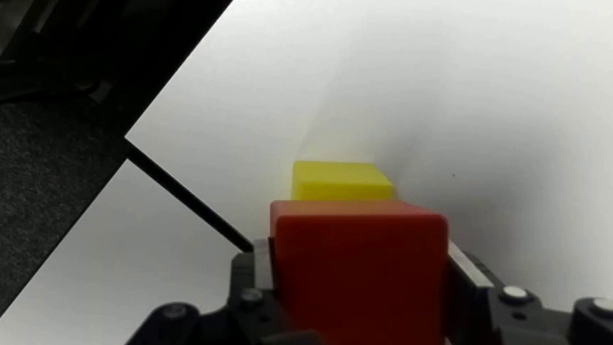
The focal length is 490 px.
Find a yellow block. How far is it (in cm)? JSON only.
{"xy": [326, 180], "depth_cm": 25.5}
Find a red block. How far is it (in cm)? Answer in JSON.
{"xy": [361, 249], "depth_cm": 14.7}
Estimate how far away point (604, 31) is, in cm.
27.0
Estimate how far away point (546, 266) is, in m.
0.315
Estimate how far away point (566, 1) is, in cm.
26.6
